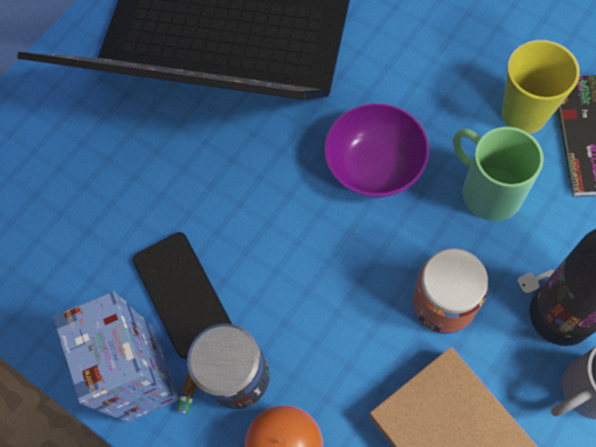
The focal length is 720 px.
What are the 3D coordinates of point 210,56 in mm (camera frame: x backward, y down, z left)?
(-988, -229, 119)

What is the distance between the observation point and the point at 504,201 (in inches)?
32.60

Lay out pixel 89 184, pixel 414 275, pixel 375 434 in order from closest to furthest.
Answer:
1. pixel 375 434
2. pixel 414 275
3. pixel 89 184

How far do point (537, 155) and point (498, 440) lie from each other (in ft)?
1.043

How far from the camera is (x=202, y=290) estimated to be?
0.869 m

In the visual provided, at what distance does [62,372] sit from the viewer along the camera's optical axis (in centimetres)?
85.1

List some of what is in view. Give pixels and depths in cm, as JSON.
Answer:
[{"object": "can", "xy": [228, 366], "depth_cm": 72.9}, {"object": "cup", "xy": [540, 79], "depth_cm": 90.7}, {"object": "jar", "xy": [450, 291], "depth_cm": 75.1}]

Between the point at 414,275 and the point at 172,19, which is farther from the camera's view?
the point at 172,19

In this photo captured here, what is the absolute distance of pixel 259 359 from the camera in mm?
735

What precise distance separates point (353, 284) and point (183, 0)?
48.1cm

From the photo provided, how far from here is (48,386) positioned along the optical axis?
846 millimetres

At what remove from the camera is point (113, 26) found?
1.020 metres

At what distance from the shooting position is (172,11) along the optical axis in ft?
3.351

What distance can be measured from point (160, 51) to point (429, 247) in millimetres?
457

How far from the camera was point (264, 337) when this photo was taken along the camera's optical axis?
85.0 centimetres

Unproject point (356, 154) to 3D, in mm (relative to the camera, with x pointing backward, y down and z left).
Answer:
(-927, -90, -75)

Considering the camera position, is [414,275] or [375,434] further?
[414,275]

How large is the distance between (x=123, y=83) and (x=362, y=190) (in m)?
0.370
